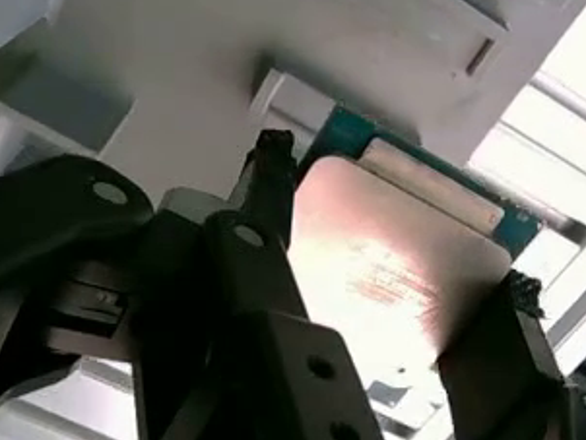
the surface at 309,245 camera distance:
13.9cm
the surface at 416,429 depth (from camera):
33.9cm
the surface at 303,55 camera distance:
25.6cm
